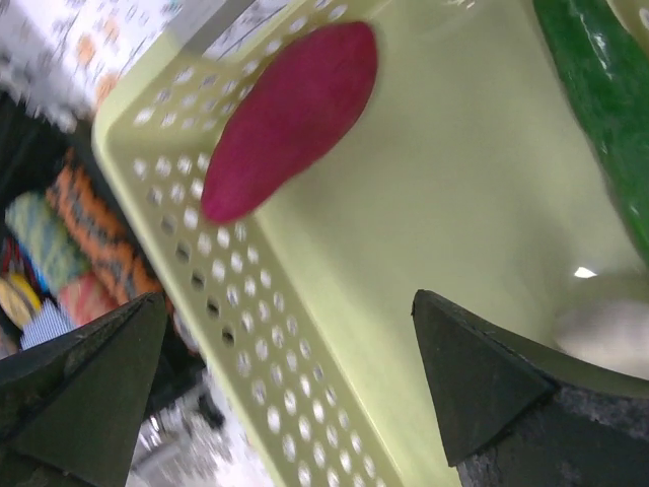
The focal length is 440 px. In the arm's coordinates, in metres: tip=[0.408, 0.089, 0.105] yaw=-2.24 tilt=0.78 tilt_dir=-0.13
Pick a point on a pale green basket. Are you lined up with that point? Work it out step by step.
Pale green basket: at (452, 205)
Going straight down, the gripper lands at: (375, 245)
Offset right in the image ≈ 0.038 m
Offset up in the image ≈ 0.023 m
Image right, in the arm's axes = (cos(yaw), sin(yaw)) = (cos(-2.24), sin(-2.24)) = (-0.620, -0.784)
Image up, in the arm's axes = (-sin(yaw), cos(yaw)) = (0.784, -0.620)
Move = offset right · image right + offset up · image up = 0.038 · (-0.620, -0.784) + 0.023 · (0.784, -0.620) = (-0.006, -0.044) m
Goal = tip + move = (0.408, 0.089) + (-0.006, -0.044) = (0.402, 0.045) m
Length of the move = √((-0.006)² + (-0.044)²) = 0.044 m
Lined up (within 0.02 m)? 0.044 ≥ 0.02, so no
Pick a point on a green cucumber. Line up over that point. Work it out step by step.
Green cucumber: at (646, 142)
Going straight down, the gripper lands at: (375, 245)
Offset right in the image ≈ 0.106 m
Offset up in the image ≈ 0.053 m
Image right, in the arm's axes = (cos(yaw), sin(yaw)) = (cos(-2.24), sin(-2.24)) = (-0.620, -0.784)
Image up, in the arm's axes = (-sin(yaw), cos(yaw)) = (0.784, -0.620)
Move = offset right · image right + offset up · image up = 0.106 · (-0.620, -0.784) + 0.053 · (0.784, -0.620) = (-0.024, -0.116) m
Goal = tip + move = (0.408, 0.089) + (-0.024, -0.116) = (0.384, -0.027) m
Length of the move = √((-0.024)² + (-0.116)²) = 0.118 m
Lined up already (within 0.02 m)? 0.118 ≥ 0.02, so no
